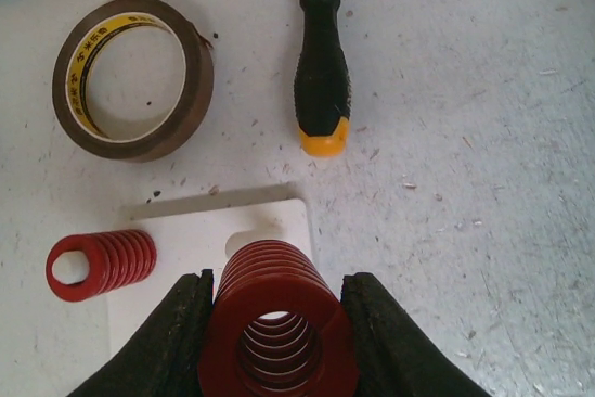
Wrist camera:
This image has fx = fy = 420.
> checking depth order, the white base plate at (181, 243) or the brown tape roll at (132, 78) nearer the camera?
The white base plate, it seems.
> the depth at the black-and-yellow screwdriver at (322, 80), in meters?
Depth: 0.214 meters.
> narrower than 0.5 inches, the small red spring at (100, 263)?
no
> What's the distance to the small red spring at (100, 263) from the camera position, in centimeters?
Roughly 18.7 centimeters.
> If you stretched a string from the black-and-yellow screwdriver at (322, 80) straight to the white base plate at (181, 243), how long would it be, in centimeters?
roughly 11.6 centimeters
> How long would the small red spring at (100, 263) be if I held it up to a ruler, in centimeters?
It measures roughly 5.8 centimeters.
